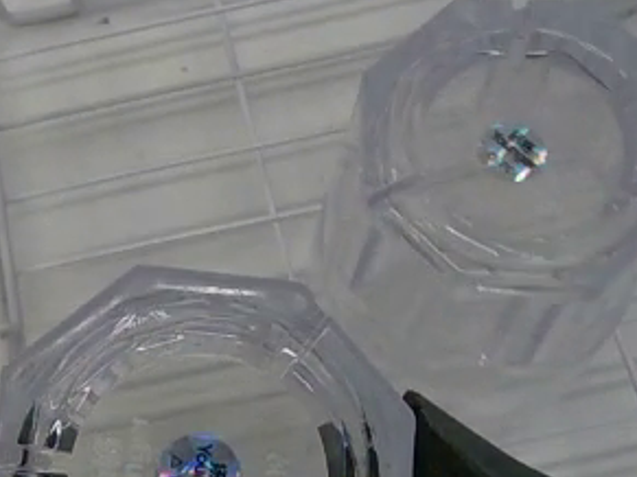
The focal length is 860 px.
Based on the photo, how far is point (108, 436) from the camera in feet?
0.394

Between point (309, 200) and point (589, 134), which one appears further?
point (309, 200)

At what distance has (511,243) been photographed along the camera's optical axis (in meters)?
0.170

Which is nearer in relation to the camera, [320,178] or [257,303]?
[257,303]

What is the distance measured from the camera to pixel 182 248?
0.307 metres

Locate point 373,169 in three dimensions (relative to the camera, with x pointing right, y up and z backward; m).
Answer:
(0.010, 0.013, -0.173)

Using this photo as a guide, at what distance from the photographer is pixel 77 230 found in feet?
1.015

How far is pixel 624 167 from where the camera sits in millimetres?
175

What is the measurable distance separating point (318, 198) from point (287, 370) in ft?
0.637

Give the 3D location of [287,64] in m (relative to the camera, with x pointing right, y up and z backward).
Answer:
(-0.013, 0.066, -0.337)

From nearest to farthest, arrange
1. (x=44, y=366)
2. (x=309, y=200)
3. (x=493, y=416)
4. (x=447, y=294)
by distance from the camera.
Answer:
1. (x=44, y=366)
2. (x=447, y=294)
3. (x=493, y=416)
4. (x=309, y=200)

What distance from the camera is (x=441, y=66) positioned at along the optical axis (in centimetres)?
18.1

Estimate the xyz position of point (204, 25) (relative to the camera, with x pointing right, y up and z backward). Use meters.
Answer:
(-0.046, 0.085, -0.346)

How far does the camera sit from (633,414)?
0.289 meters

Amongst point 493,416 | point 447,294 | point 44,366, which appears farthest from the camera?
point 493,416

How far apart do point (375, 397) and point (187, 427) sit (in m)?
0.028

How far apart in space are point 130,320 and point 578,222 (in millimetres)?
91

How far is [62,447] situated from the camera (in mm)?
120

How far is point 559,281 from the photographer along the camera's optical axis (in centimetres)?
16.8

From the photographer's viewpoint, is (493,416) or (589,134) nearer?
(589,134)

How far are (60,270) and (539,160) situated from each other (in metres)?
0.188

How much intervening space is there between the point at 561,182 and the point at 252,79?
184mm

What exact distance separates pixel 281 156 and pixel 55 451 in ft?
0.702
